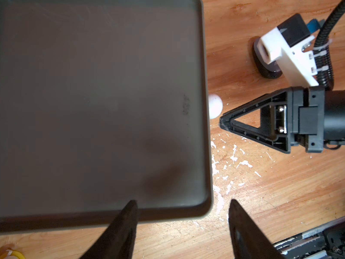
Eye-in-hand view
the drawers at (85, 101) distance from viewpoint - 13.1 centimetres
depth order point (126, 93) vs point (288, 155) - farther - point (288, 155)
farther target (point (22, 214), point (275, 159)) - point (275, 159)
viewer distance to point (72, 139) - 13.0 centimetres
